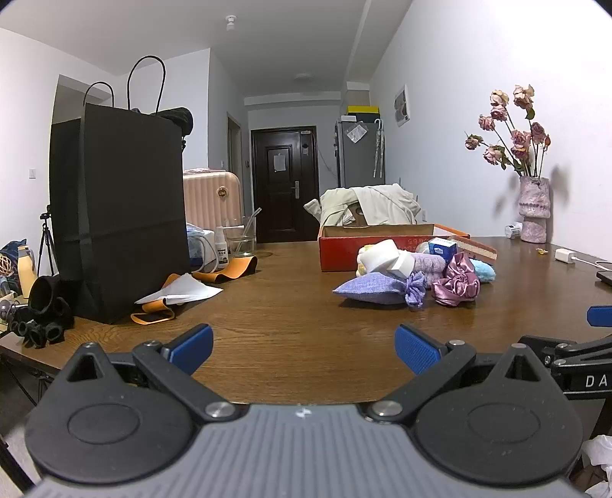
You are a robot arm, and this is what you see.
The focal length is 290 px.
[INFO] the surface at <384, 348> z distance from camera: 28.3 cm
[INFO] estimated depth of the wooden bench at pixel <275, 318>: 37.6 cm
[INFO] the surface at <464, 87> depth from viewpoint: 122.7 cm
[INFO] range the wooden bench at pixel <275, 318> to the surface at <242, 85>: 449.9 cm
[INFO] estimated 3D distance, the surface at <148, 68> to the surface at <253, 67>: 140.3 cm
